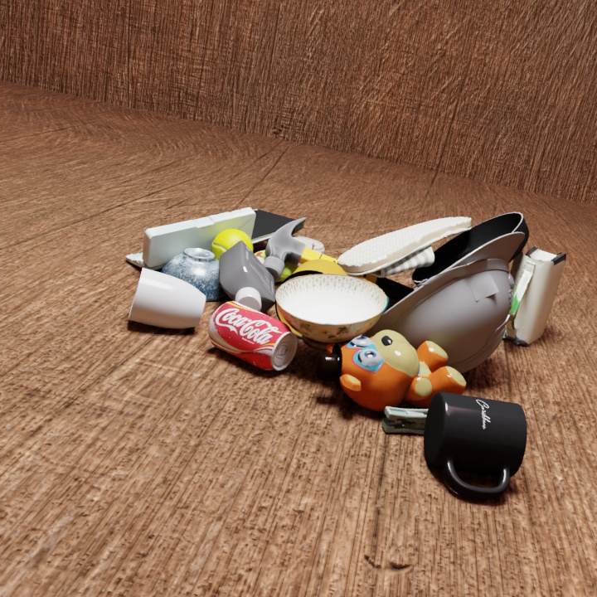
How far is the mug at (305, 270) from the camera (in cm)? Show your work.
Endpoints: (331, 257), (285, 325)
True span ~ 11.9 cm
Apparent span = sqrt((331 - 285)**2 + (325 - 257)**2) = 82 px
Focal length ~ 760 px
Depth = focal length * true span / apparent span = 760 * 11.9 / 82 = 110.3 cm
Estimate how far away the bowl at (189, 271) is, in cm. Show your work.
Endpoints: (169, 261), (224, 297)
True span ~ 10.3 cm
Apparent span = sqrt((224 - 169)**2 + (297 - 261)**2) = 66 px
Depth = focal length * true span / apparent span = 760 * 10.3 / 66 = 118.6 cm
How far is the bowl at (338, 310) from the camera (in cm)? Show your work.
Endpoints: (276, 309), (388, 301)
True span ~ 14.5 cm
Apparent span = sqrt((388 - 276)**2 + (309 - 301)**2) = 112 px
Depth = focal length * true span / apparent span = 760 * 14.5 / 112 = 98.4 cm
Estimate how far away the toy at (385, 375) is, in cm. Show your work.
Endpoints: (321, 365), (447, 354)
True span ~ 15.2 cm
Apparent span = sqrt((447 - 321)**2 + (365 - 354)**2) = 126 px
Depth = focal length * true span / apparent span = 760 * 15.2 / 126 = 91.7 cm
